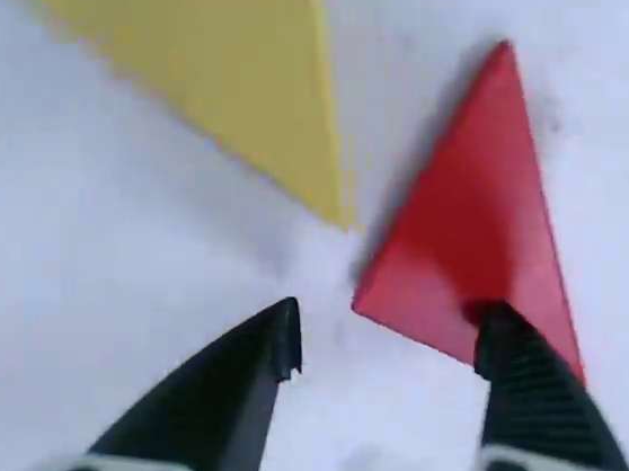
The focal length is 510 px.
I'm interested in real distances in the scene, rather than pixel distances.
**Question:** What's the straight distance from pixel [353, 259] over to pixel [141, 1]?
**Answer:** 8.4 cm

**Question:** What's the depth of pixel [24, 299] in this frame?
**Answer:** 16.8 cm

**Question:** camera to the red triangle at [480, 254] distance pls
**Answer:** 13.6 cm

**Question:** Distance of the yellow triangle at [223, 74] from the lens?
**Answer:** 12.8 cm

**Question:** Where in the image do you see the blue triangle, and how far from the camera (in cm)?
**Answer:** No blue triangle visible

